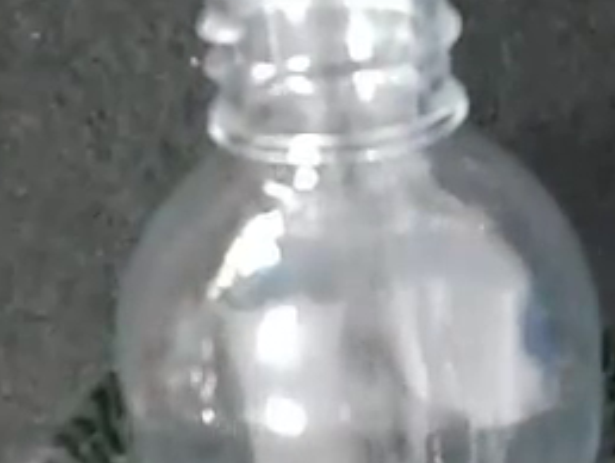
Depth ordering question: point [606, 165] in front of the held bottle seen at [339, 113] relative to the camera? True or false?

False

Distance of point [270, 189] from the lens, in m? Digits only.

0.101

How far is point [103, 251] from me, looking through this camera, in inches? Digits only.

5.4

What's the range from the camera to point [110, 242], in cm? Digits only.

13.7

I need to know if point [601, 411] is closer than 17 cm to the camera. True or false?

True

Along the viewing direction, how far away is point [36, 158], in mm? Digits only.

136

